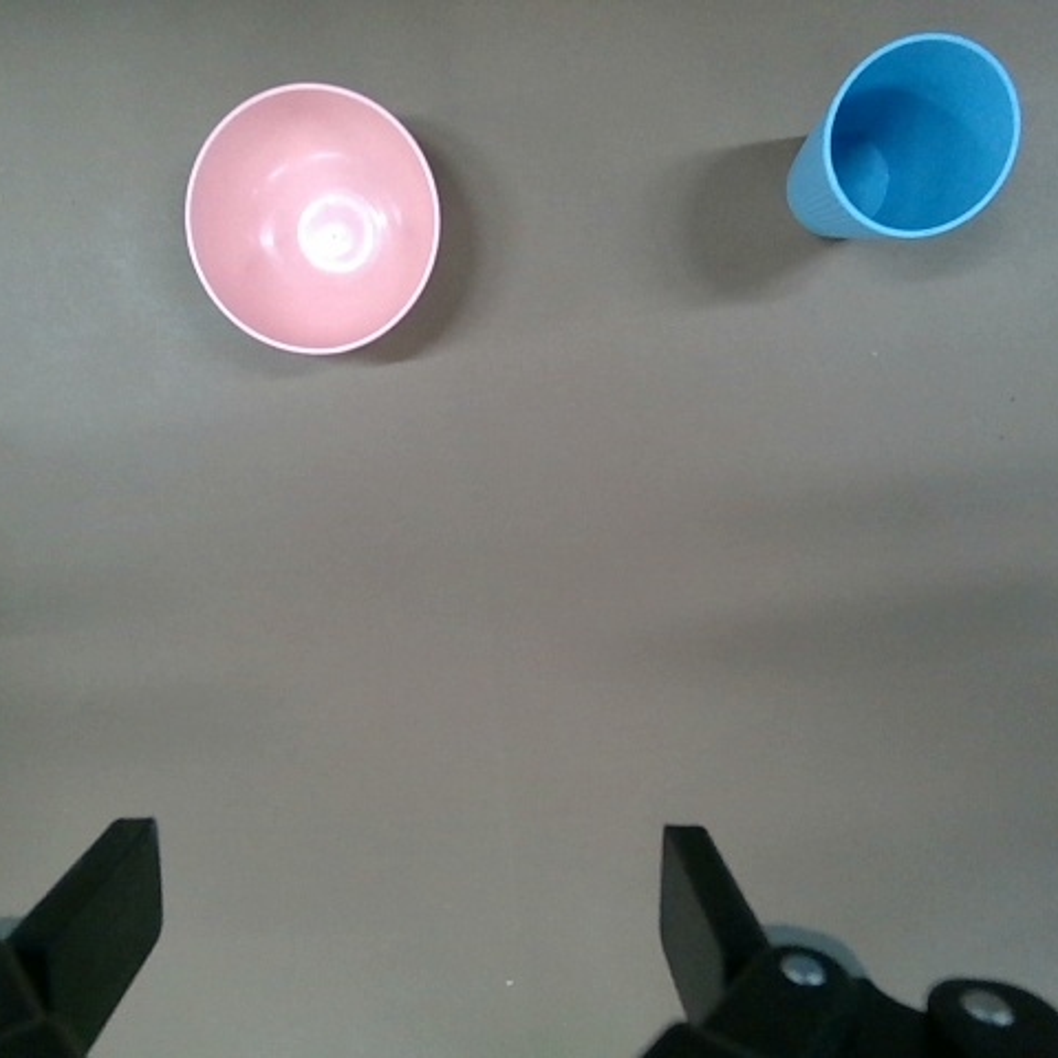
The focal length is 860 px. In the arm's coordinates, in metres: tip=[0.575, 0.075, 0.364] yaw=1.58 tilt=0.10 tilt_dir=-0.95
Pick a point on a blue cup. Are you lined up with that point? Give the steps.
Blue cup: pixel (913, 148)
Spot straight below the gripper: (502, 525)
Gap right in the picture ≈ 0.215 m
Gap up in the picture ≈ 0.204 m
Picture right, in the arm's axes = (cos(yaw), sin(yaw)) = (cos(1.58), sin(1.58)) = (-0.009, 1.000)
Picture up, in the arm's axes = (-sin(yaw), cos(yaw)) = (-1.000, -0.009)
Move = gap right × picture right + gap up × picture up = 0.215 × (-0.009, 1.000) + 0.204 × (-1.000, -0.009) = (-0.206, 0.213) m
Goal = tip + move = (0.575, 0.075) + (-0.206, 0.213) = (0.369, 0.288) m
Distance to move = √((-0.206)² + 0.213²) = 0.296 m
Lined up (within 0.02 m)? 0.296 ≥ 0.02, so no
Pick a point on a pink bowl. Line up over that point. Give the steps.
Pink bowl: pixel (309, 197)
Spot straight below the gripper: (502, 525)
Gap right in the picture ≈ -0.107 m
Gap up in the picture ≈ 0.190 m
Picture right, in the arm's axes = (cos(yaw), sin(yaw)) = (cos(1.58), sin(1.58)) = (-0.009, 1.000)
Picture up, in the arm's axes = (-sin(yaw), cos(yaw)) = (-1.000, -0.009)
Move = gap right × picture right + gap up × picture up = -0.107 × (-0.009, 1.000) + 0.190 × (-1.000, -0.009) = (-0.189, -0.109) m
Goal = tip + move = (0.575, 0.075) + (-0.189, -0.109) = (0.386, -0.034) m
Distance to move = √((-0.189)² + (-0.109)²) = 0.218 m
Lined up already (within 0.02 m)? 0.218 ≥ 0.02, so no
